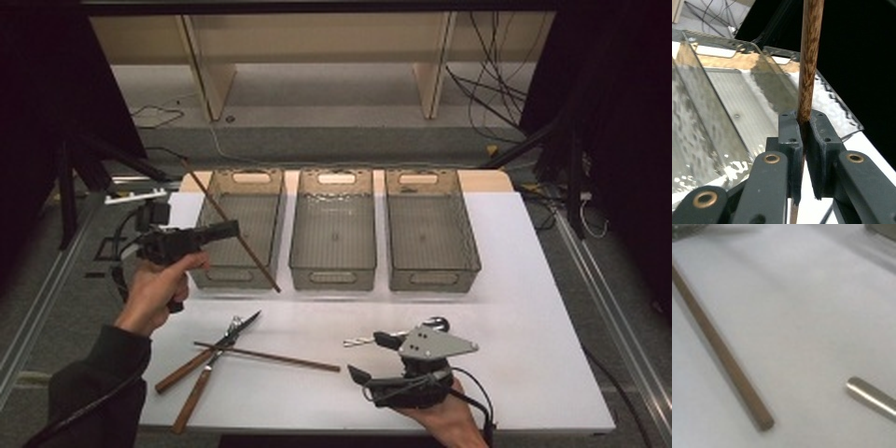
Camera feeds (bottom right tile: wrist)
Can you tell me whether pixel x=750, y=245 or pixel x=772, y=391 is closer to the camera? pixel x=772, y=391
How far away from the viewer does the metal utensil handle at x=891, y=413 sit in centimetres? 19 cm
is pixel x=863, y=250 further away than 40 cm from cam no
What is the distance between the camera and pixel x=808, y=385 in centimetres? 20 cm
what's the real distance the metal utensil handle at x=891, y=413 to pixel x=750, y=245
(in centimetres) 16 cm
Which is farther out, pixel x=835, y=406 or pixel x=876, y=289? pixel x=876, y=289
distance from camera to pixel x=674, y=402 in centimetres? 20 cm
